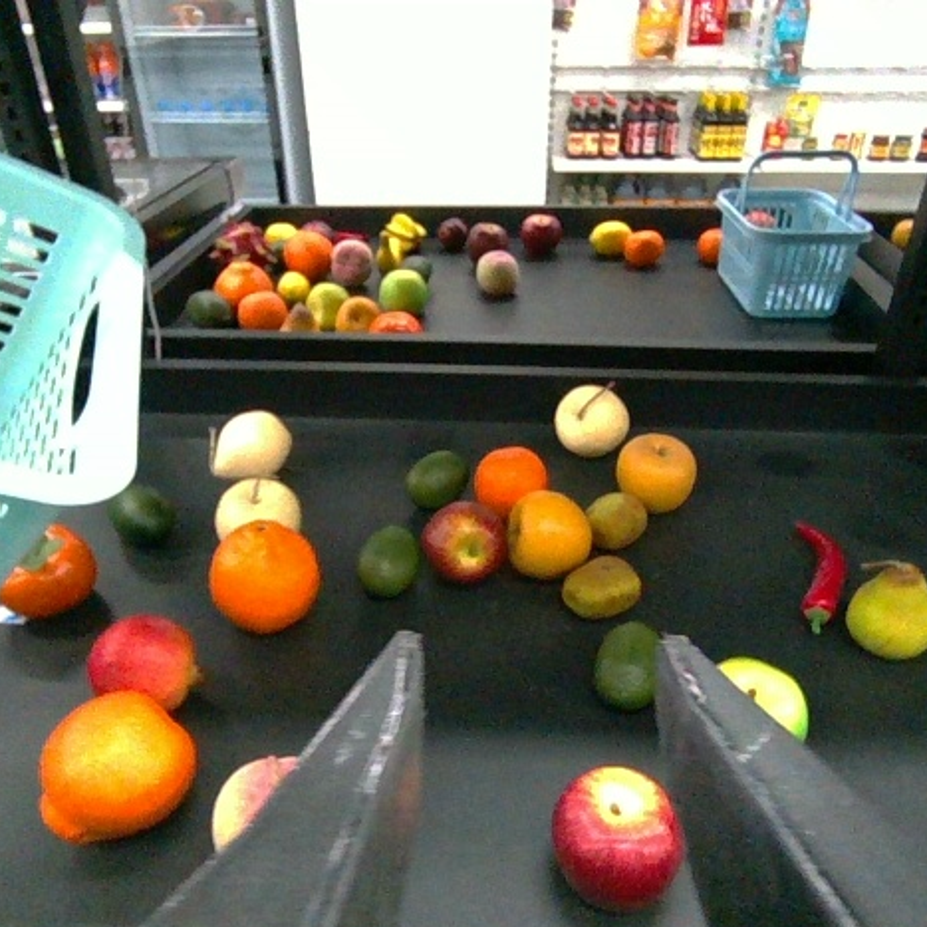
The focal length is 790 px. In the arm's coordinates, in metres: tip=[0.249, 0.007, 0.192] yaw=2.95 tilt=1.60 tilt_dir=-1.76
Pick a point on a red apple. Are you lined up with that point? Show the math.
Red apple: at (616, 834)
Going straight down, the gripper lands: below the picture
Offset right in the picture ≈ 0.071 m
Offset up in the picture ≈ 0.245 m
Picture right, in the arm's axes = (cos(yaw), sin(yaw)) = (cos(2.95), sin(2.95)) = (-0.982, 0.190)
Picture up, in the arm's axes = (-sin(yaw), cos(yaw)) = (-0.190, -0.982)
Move = offset right × picture right + offset up × picture up = 0.071 × (-0.982, 0.190) + 0.245 × (-0.190, -0.982) = (-0.116, -0.227) m
Target = tip + move = (0.249, 0.007) + (-0.116, -0.227) = (0.133, -0.220) m
Length of the move = √((-0.116)² + (-0.227)²) = 0.255 m
Lined up (within 0.02 m)? 0.255 ≥ 0.02, so no
